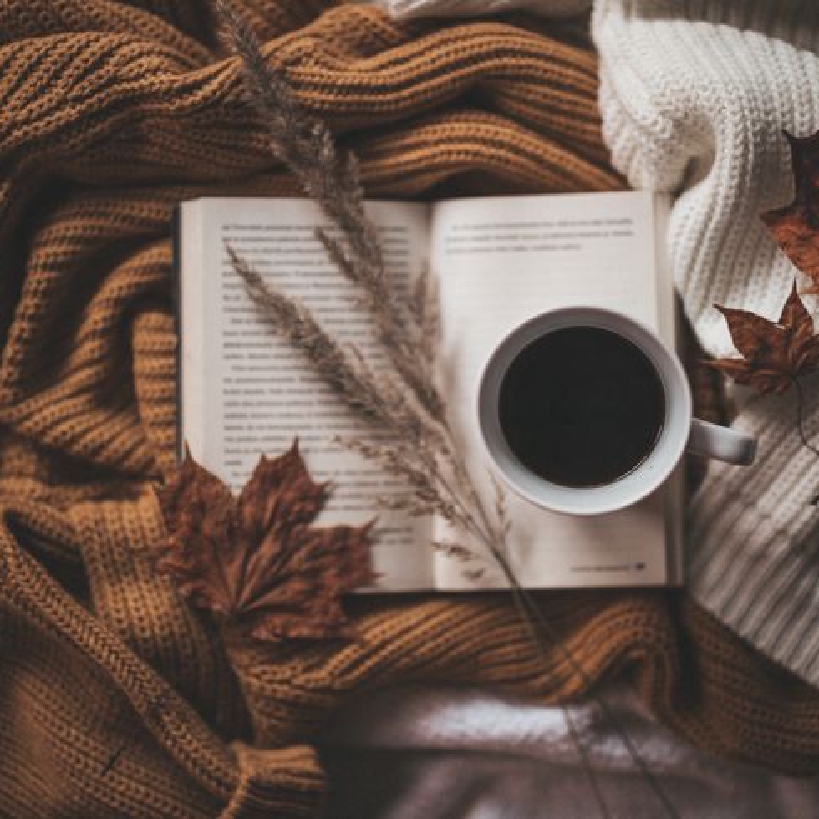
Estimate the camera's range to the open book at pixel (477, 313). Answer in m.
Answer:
0.660
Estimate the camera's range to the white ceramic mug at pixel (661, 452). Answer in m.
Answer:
0.604
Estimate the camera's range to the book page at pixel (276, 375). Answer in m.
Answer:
0.661
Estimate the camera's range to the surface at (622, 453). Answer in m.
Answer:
0.619
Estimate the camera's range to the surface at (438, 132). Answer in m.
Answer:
0.663
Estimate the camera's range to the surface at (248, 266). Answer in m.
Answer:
0.654
